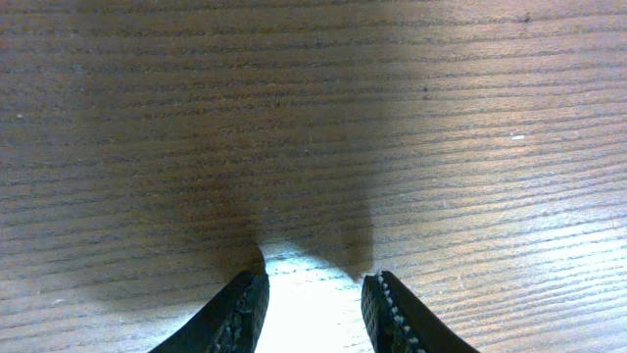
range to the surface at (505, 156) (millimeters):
105
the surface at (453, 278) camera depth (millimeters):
114
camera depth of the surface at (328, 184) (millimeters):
94
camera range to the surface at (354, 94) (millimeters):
89
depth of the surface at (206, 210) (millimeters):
88
